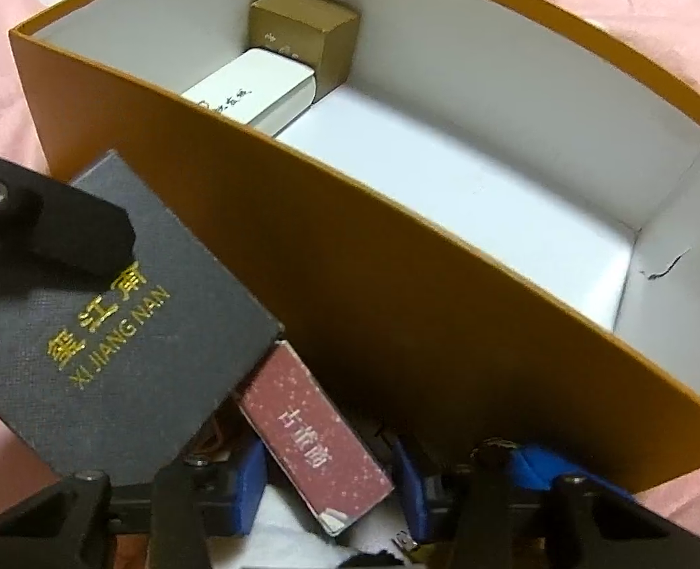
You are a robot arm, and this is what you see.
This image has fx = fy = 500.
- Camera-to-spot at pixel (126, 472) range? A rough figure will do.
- approx. 11 cm
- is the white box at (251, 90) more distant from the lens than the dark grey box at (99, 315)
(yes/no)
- yes
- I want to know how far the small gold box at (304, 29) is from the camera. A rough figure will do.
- approx. 28 cm
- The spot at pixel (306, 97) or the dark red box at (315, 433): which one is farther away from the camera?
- the spot at pixel (306, 97)
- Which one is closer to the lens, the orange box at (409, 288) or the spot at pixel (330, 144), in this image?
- the orange box at (409, 288)
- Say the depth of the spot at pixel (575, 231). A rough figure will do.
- approx. 30 cm
